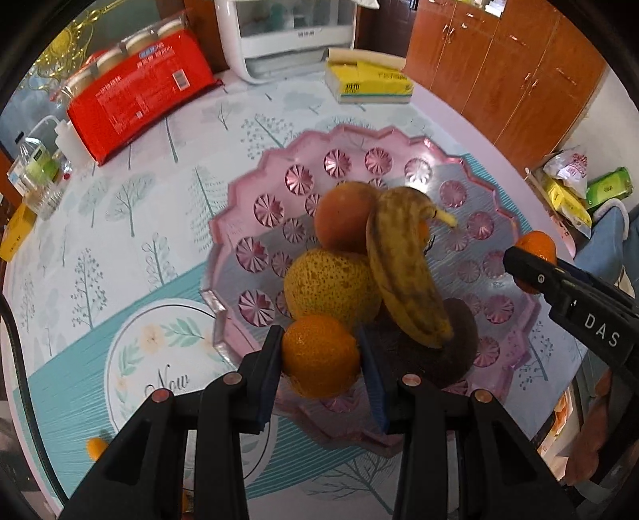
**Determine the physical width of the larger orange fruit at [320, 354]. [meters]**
0.034 m

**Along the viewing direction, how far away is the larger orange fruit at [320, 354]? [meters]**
0.098 m

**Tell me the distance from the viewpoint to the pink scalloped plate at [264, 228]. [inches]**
7.9 in

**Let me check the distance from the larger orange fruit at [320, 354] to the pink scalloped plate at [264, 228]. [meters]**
0.132 m

